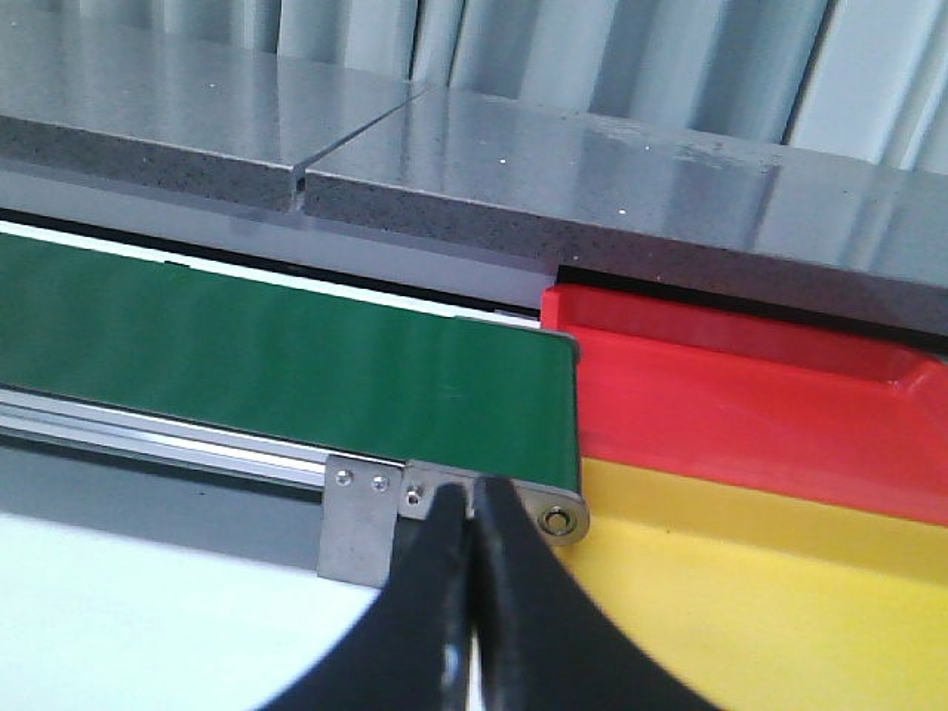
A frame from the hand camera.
Relative to the end effector, the long matte green belt falls on the left.
The lateral correction needed for the yellow plastic tray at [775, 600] is to the right.
In the pointing direction, the distance still to close between the jaws and the yellow plastic tray is 19.9 centimetres.
Projected onto the approach axis, the distance from the fingertips to the long matte green belt comes to 24.9 centimetres.
